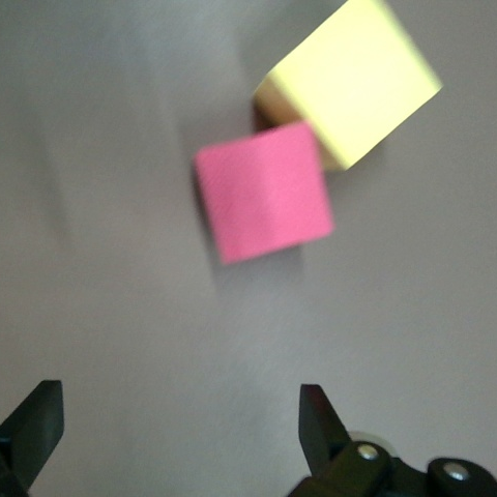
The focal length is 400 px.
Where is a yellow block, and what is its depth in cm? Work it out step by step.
Location: (356, 78)
Edge pixels: (307, 38), (389, 132)
Size in the image = sqrt((389 - 307)^2 + (132 - 38)^2) = 125 px
Actual size: about 6.2 cm
Distance = focal length * actual size / size in the image = 400 * 6.2 / 125 = 19.8 cm
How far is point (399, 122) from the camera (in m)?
0.203
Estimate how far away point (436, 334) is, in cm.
29.0
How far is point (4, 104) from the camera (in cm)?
24.7
